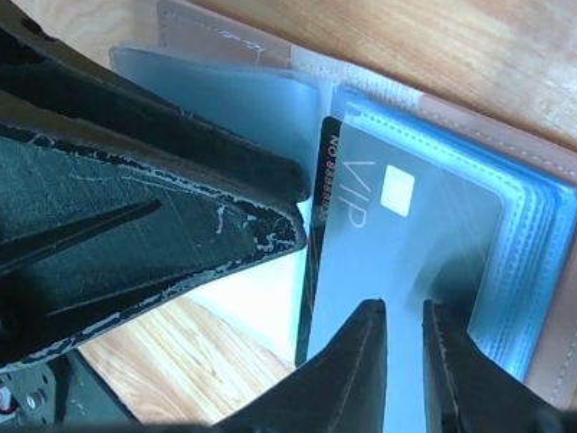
If you measured straight from pixel (348, 88) to pixel (217, 325) with a ruler, what would you get? Answer: 12.4 cm
Note to self: check how much farther pixel (81, 49) is from the camera than pixel (348, 88). Answer: 10.1 cm
Is pixel (217, 325) set back farther from the camera than pixel (502, 134)? Answer: Yes
